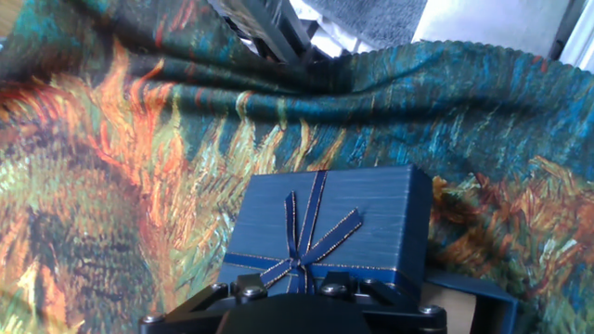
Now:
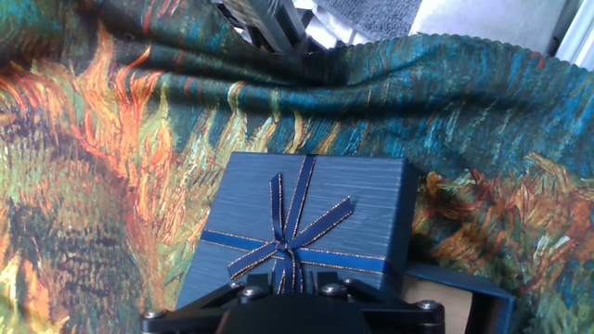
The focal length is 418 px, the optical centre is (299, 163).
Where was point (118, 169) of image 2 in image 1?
[132, 177]
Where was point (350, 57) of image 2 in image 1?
[355, 65]
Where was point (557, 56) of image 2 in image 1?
[560, 59]
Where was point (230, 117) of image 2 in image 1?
[239, 125]
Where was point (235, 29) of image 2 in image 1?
[242, 40]
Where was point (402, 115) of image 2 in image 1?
[406, 120]
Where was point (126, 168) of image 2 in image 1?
[140, 176]
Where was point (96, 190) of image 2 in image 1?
[111, 198]
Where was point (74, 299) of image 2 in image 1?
[89, 303]
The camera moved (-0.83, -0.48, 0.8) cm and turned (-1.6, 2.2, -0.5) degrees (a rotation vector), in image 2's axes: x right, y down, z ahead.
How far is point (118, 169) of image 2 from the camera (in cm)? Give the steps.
In image 1: (132, 177)
Lens distortion: small
Corrected for the turn = (132, 177) rotated by (1.6, -2.2, 0.5) degrees = (113, 164)
Parallax in x = 113 - 118 = -5 px, too small to triangulate
Estimated depth ~ 40.5 cm
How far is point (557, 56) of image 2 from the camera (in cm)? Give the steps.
In image 1: (560, 59)
Lens distortion: small
Corrected for the turn = (560, 59) rotated by (1.6, -2.2, 0.5) degrees = (541, 51)
Parallax in x = 541 - 557 = -16 px
Pixels from centre = 541 - 299 = 242 px
Depth = (focal length * move right - pixels from centre * move ahead) / parallax = (418 * (-0.83) - 242 * 0.8) / (-16) = (-346.94 - 193.6) / (-16) = -540.54 / (-16) = 33.8 cm
